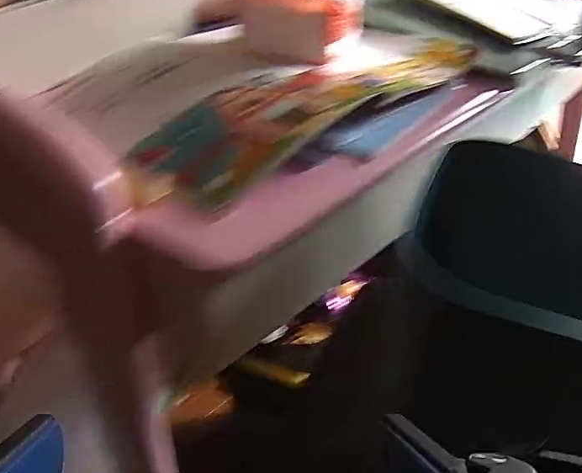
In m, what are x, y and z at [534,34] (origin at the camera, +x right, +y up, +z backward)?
(0.304, 0.250, -0.709)

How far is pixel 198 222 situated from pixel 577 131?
116.4cm

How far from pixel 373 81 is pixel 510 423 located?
307 mm

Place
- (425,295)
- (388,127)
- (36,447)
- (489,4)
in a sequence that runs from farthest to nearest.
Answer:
(489,4)
(388,127)
(425,295)
(36,447)

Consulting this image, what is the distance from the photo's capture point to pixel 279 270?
0.414 m

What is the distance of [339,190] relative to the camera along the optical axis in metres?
0.436

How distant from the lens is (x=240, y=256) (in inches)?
14.54

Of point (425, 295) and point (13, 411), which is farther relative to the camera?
point (13, 411)

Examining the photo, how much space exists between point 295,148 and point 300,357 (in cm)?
54.4

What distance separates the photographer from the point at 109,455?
0.524 m

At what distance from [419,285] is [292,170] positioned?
0.462 feet

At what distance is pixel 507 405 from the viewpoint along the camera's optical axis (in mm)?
344

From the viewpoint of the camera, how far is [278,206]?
409 mm

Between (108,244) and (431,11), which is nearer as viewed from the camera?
(108,244)

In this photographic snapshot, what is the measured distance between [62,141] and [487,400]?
299 millimetres

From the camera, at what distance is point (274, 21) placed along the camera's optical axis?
552 mm

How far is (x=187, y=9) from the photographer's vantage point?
0.724 metres

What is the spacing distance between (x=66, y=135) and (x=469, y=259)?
0.349 metres

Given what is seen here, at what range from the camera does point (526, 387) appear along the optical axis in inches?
13.07

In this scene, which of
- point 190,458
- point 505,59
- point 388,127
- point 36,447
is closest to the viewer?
point 36,447

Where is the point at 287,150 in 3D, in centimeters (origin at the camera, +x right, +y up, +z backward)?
(-0.2, 5.8, -42.3)

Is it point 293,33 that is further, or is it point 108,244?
point 293,33

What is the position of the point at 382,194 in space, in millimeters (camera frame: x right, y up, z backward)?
(70, 32, -476)
